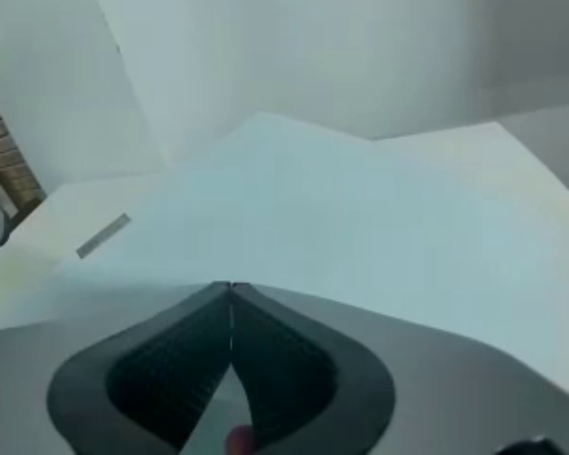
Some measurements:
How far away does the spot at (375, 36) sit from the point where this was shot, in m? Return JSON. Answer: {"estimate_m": 0.424}
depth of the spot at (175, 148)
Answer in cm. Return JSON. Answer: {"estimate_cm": 45.5}
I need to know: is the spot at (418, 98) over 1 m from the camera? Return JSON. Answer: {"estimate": false}
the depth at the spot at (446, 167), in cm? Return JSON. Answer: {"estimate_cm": 31.6}
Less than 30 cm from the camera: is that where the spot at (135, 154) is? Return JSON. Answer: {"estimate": false}
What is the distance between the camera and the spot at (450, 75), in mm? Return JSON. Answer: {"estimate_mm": 462}
